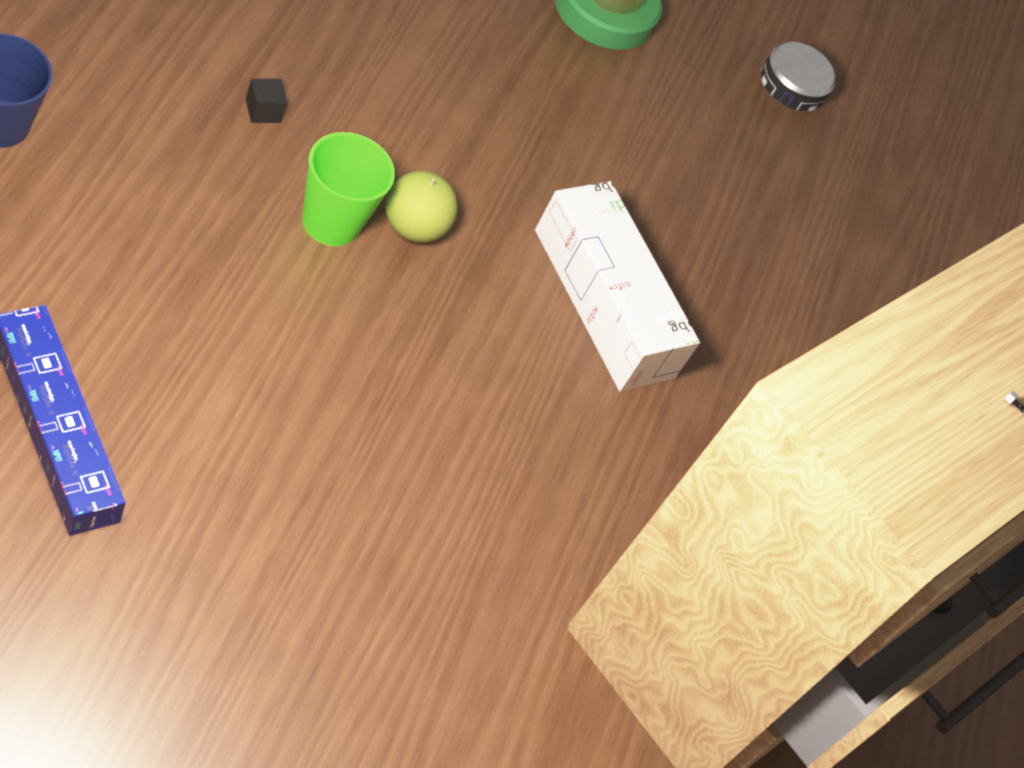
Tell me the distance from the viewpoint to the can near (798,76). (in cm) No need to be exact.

209 cm

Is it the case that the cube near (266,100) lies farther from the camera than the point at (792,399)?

Yes

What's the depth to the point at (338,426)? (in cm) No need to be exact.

167 cm

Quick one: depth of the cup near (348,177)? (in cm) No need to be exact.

179 cm

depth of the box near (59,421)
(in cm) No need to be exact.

154 cm

